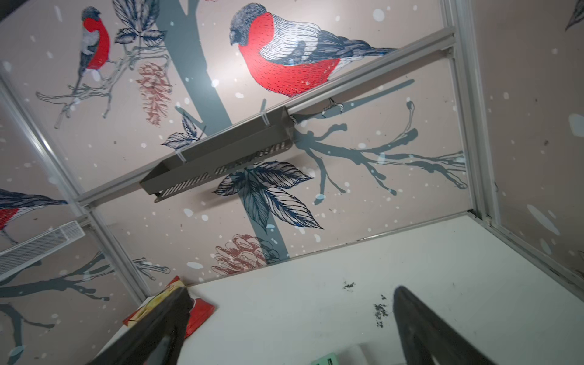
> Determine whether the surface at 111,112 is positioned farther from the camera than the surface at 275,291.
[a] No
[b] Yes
[b]
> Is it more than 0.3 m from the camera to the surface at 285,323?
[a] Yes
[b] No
[a]
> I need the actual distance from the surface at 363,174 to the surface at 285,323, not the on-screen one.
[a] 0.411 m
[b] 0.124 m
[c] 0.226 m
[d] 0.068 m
[a]
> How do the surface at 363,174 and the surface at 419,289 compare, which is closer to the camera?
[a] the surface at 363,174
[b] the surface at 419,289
[b]
